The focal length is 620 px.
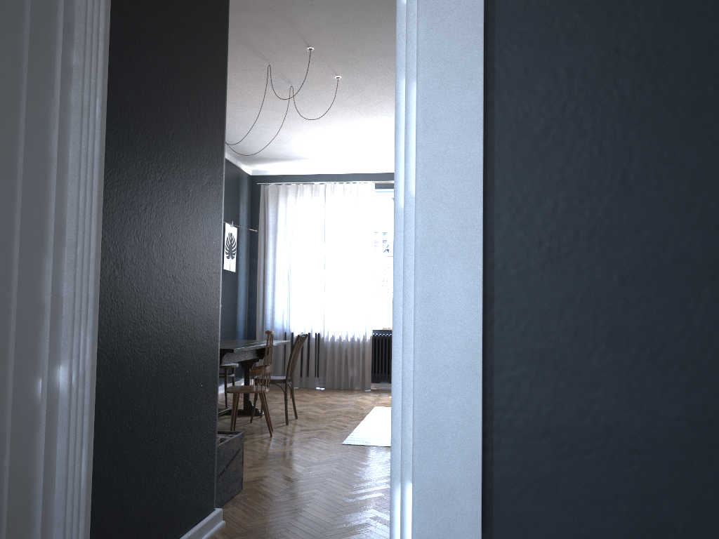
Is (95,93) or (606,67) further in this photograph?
(95,93)

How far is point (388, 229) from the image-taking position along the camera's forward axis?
8681 millimetres

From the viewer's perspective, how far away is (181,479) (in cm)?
255

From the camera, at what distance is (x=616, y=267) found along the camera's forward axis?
2.25ft

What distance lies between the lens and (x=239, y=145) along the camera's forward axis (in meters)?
7.47

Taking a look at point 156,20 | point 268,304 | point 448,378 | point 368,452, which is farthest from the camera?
point 268,304

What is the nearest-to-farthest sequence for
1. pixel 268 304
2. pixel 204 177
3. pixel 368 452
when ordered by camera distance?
pixel 204 177, pixel 368 452, pixel 268 304

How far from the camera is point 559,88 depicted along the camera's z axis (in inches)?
27.8

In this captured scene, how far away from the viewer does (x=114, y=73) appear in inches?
79.8

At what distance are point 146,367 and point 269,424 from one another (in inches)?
114

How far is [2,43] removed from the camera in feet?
5.16

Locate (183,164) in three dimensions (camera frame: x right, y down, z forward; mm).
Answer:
(-720, -470, 2547)

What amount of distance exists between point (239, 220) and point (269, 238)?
49 cm

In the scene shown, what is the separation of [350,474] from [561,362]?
339cm

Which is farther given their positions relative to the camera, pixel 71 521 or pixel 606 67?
pixel 71 521

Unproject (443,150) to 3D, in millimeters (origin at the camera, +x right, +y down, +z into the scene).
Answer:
(93, -143, 692)

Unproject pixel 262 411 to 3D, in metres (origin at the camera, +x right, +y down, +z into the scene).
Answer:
(-0.93, 1.26, 5.93)

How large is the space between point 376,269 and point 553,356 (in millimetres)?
8004

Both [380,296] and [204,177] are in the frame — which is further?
[380,296]

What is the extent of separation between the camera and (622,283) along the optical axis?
68 centimetres

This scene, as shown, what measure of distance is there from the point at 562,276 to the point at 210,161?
2.38 m

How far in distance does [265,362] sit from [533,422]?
4.78 metres

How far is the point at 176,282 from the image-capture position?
8.17 feet
